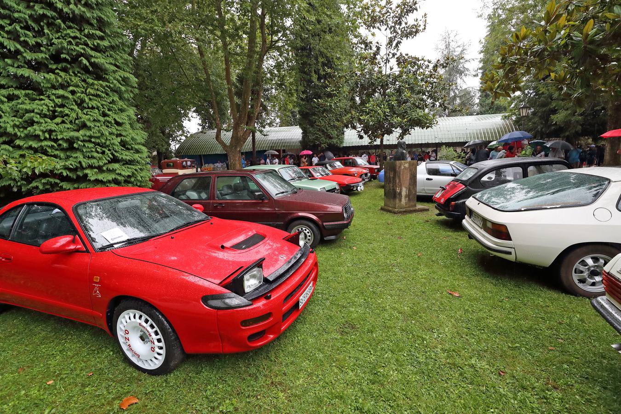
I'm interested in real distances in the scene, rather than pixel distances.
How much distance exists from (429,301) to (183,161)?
2255 cm

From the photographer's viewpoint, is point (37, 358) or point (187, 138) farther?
point (187, 138)

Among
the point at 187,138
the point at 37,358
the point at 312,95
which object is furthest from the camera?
the point at 187,138

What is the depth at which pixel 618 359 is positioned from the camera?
228 centimetres

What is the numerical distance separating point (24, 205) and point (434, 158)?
2155 cm

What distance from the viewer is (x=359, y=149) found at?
24.6 meters

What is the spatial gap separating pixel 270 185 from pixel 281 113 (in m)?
13.6

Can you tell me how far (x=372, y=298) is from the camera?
11.3 ft

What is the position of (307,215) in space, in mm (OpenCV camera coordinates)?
(-56, 167, 5031)

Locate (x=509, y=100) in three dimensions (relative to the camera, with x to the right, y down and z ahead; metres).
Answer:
(13.91, -7.44, 18.91)

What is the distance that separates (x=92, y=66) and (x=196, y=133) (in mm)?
28416

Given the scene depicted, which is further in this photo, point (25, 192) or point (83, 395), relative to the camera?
point (25, 192)

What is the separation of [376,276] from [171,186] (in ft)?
14.1

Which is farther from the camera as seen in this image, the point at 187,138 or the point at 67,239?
the point at 187,138

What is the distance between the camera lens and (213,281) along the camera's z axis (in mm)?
2115

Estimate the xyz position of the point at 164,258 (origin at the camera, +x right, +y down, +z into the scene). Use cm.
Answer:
(-125, 44, 232)

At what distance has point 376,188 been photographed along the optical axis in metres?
13.2

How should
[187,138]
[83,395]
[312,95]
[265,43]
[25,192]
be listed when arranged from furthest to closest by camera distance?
1. [187,138]
2. [312,95]
3. [265,43]
4. [25,192]
5. [83,395]

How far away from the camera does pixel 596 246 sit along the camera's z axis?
3.06 m

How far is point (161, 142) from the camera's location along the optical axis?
79.2ft

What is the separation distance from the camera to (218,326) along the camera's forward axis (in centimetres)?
204

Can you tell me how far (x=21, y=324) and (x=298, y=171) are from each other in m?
7.28

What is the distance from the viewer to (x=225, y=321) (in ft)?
6.66
